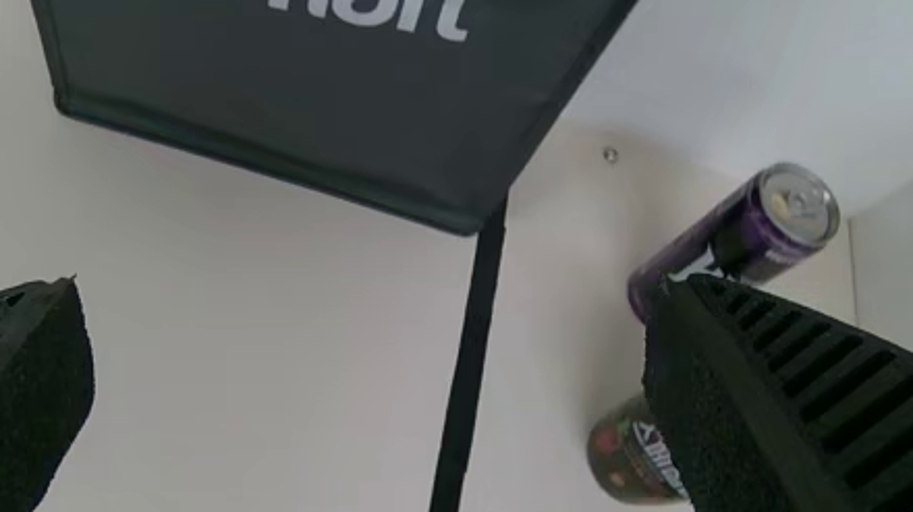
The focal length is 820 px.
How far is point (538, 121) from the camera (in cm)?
45.8
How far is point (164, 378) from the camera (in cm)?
47.1
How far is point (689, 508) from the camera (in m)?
0.533
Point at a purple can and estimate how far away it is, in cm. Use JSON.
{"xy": [783, 216], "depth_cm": 46.2}
